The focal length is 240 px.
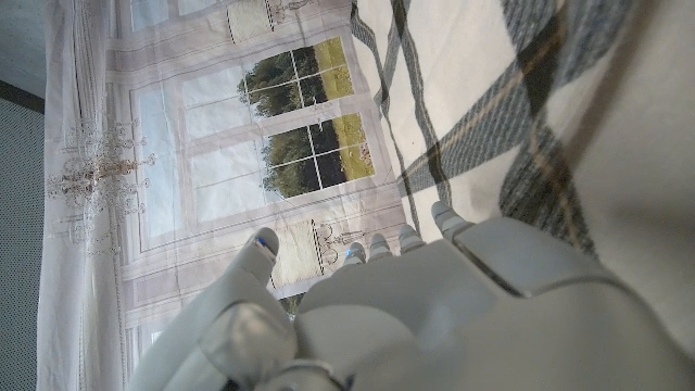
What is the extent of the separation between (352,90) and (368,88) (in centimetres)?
3.9

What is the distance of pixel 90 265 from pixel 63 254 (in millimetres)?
90

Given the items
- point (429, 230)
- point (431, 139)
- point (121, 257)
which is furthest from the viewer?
point (121, 257)

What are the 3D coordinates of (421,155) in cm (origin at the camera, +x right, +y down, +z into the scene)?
(10.3, -5.4, 31.2)

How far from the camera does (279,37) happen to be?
2.020 feet

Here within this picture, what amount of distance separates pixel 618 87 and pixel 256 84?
0.64 metres

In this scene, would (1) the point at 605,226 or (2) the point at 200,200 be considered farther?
(2) the point at 200,200

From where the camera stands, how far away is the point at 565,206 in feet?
0.39

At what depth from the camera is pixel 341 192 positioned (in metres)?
0.54

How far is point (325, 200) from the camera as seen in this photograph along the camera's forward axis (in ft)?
1.76

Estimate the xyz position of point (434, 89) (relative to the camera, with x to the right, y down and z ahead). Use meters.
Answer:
(0.089, -0.099, 0.232)

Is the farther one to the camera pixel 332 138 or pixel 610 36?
pixel 332 138

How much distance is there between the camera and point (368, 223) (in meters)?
0.52

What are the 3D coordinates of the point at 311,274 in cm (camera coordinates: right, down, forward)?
(-6.5, 14.0, 50.7)

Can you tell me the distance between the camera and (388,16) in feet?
1.07

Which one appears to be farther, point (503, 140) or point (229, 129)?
point (229, 129)

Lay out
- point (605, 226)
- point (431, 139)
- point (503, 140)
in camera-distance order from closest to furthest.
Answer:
point (605, 226) → point (503, 140) → point (431, 139)

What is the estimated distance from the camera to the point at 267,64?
1.986 feet

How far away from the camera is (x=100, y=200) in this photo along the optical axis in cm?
55.5

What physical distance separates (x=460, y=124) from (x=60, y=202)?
33.54 inches

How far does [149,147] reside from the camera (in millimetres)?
588

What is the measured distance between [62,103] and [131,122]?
0.646ft

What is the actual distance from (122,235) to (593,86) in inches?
29.89
